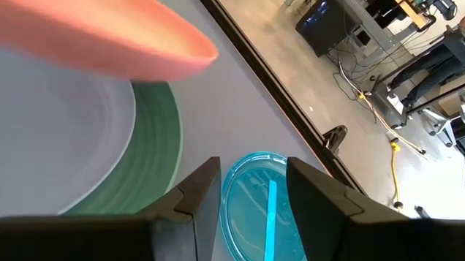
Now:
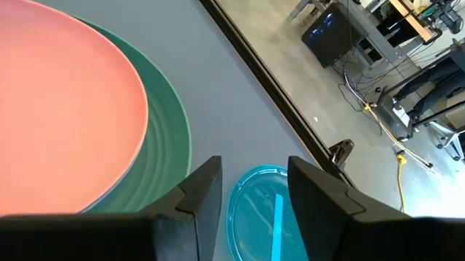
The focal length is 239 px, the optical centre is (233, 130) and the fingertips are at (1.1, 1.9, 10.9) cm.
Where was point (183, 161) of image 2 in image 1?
[174, 150]
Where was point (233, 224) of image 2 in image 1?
[226, 206]
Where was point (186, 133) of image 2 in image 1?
[176, 122]
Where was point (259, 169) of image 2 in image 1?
[252, 155]
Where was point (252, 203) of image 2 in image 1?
[246, 190]
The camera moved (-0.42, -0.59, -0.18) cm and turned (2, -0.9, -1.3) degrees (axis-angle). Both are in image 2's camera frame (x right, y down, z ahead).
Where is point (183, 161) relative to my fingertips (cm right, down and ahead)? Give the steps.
Match in image 1: (174, 150)
Lens distortion: small
Corrected for the turn = (174, 150) rotated by (-2, 0.9, 1.3) degrees = (177, 157)
Disparity in x = 177 - 183 = -6 px, too small to triangulate
Estimated depth ≈ 23.1 cm
Right of the camera = (x - centre x) · depth / focal length = (183 - 233) · 23.1 / 239 = -4.8 cm
Down from the camera = (y - centre y) · depth / focal length = (161 - 130) · 23.1 / 239 = 3.0 cm
From the fingertips = (right, down, depth) - fingertips = (-4.8, 3.0, 23.1) - (1.1, 1.9, 10.9) = (-5.9, 1.1, 12.2) cm
Between the fingers? no
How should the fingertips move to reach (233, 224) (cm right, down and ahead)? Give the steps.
Match in image 1: (226, 206)
Lens distortion: small
Corrected for the turn = (226, 206) rotated by (-2, 0.9, 1.3) degrees = (228, 215)
Disparity in y = 215 - 224 = -9 px, too small to triangulate
Estimated depth ≈ 25.7 cm
Right of the camera = (x - centre x) · depth / focal length = (233 - 233) · 25.7 / 239 = 0.0 cm
Down from the camera = (y - centre y) · depth / focal length = (224 - 130) · 25.7 / 239 = 10.1 cm
From the fingertips = (right, down, depth) - fingertips = (0.0, 10.1, 25.7) - (1.1, 1.9, 10.9) = (-1.1, 8.2, 14.8) cm
Between the fingers? no
